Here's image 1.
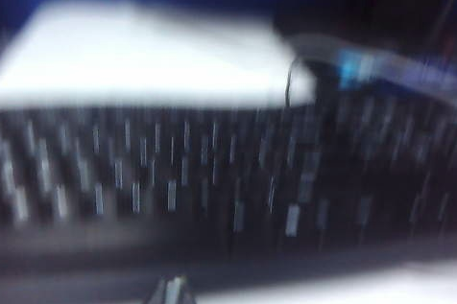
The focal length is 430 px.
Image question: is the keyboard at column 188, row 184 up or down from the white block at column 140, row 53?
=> Down
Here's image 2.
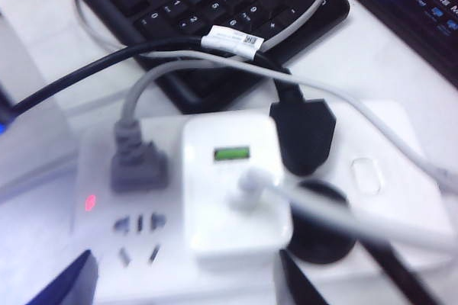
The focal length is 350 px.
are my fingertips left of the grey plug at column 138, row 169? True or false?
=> False
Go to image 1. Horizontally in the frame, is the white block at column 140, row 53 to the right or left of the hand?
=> Left
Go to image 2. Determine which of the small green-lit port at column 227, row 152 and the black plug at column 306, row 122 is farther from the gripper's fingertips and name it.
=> The black plug
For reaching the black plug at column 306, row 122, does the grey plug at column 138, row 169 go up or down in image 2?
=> Up
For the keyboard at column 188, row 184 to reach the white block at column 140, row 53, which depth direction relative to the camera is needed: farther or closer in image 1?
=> Farther
